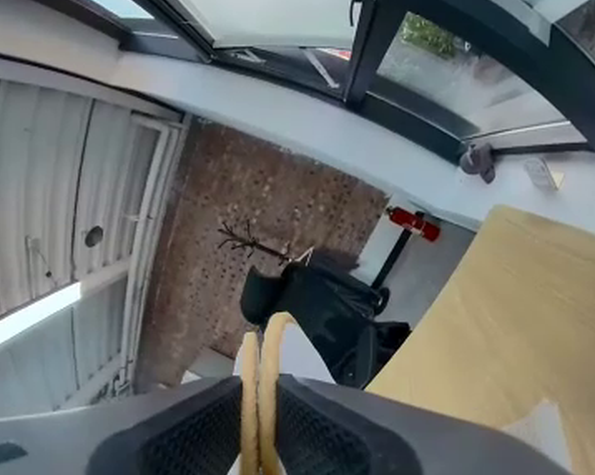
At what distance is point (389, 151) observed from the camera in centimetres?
126.7

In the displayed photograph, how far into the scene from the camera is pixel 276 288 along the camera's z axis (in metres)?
1.079

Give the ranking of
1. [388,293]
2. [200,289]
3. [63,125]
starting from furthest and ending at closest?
[200,289]
[388,293]
[63,125]

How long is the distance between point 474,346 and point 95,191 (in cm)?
270.1

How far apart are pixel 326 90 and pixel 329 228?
4.885 feet

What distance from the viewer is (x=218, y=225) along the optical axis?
2.636m

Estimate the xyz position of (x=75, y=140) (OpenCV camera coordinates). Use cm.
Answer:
(-169.1, -80.3, 147.0)

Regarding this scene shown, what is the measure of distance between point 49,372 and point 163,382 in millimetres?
1882

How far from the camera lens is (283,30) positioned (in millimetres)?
1003

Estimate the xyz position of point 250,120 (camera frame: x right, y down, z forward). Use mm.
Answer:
(-246, -646, 1308)

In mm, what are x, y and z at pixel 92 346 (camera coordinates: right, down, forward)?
(-2683, 1427, 2498)

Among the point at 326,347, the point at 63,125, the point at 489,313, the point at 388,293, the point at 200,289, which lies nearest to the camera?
the point at 489,313

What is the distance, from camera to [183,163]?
2.524 m

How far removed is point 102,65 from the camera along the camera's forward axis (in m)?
1.176

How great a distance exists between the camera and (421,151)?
49.14 inches

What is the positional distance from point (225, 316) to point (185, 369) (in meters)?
1.267

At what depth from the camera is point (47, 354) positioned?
171.1cm

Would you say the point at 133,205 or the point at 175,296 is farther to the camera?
the point at 175,296

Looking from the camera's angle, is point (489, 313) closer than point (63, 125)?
Yes

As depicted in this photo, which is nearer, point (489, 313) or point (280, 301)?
point (489, 313)

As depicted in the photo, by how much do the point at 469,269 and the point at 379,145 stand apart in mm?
1020

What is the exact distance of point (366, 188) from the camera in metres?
2.397

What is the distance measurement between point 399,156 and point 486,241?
3.268ft
